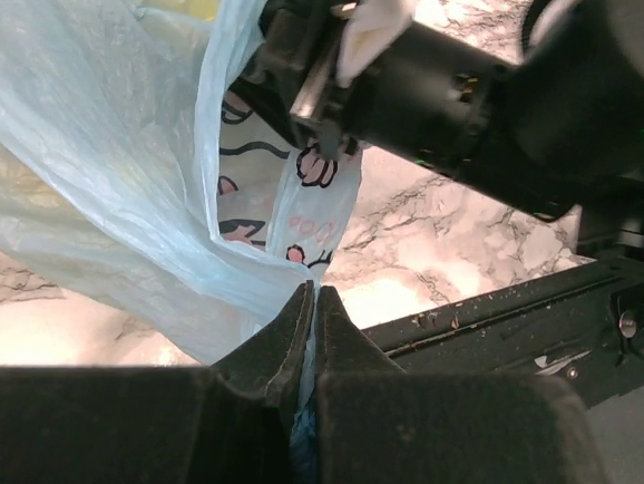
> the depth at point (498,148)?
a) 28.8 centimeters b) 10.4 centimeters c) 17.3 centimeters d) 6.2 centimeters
c) 17.3 centimeters
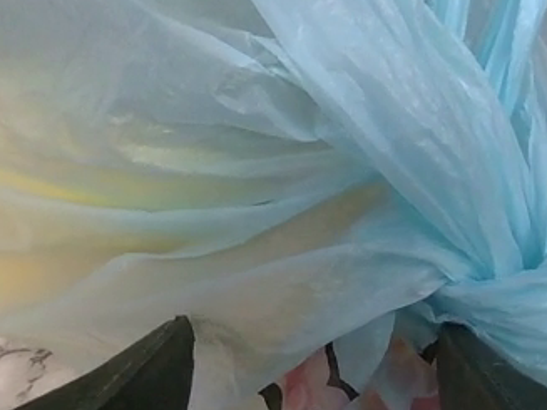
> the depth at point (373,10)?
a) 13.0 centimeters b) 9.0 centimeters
a) 13.0 centimeters
